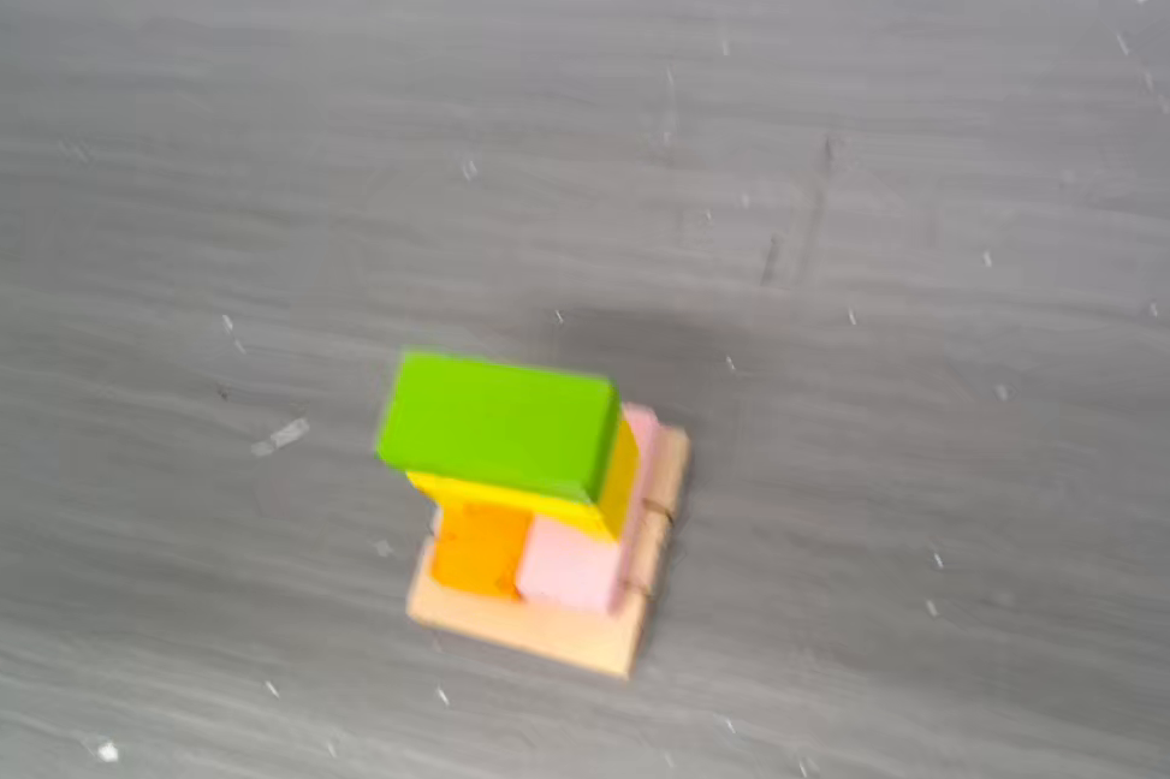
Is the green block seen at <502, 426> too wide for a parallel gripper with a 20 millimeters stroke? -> Yep.
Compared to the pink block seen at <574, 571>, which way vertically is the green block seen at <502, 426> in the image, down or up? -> Up.
